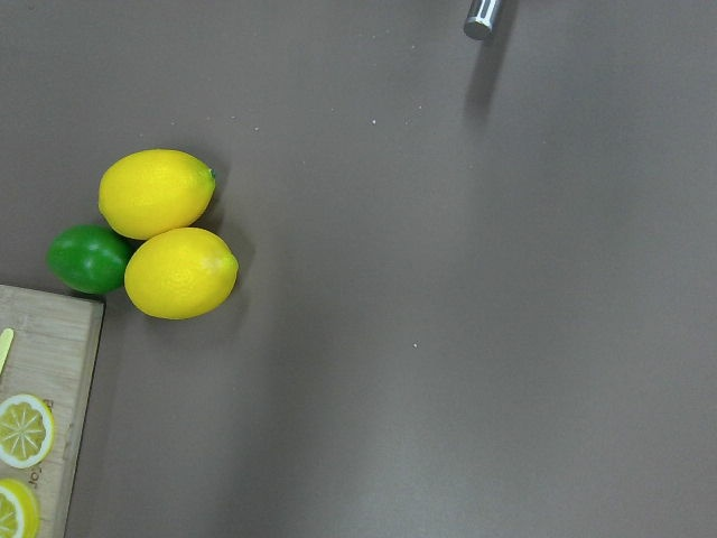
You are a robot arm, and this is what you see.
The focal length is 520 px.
Question: the depth at the point at [308, 131] (cm)?
Answer: 41.7cm

Question: In this picture, how far from the camera is the point at [295, 506] (cm)?
Answer: 38.7cm

Question: Taking depth into account, what's the distance between the point at [308, 131] and the point at [295, 506] (cm)?
Answer: 28.9cm

Question: how far away is the point at [5, 442] from the point at [468, 455]
Use cm.
Answer: 37.0cm

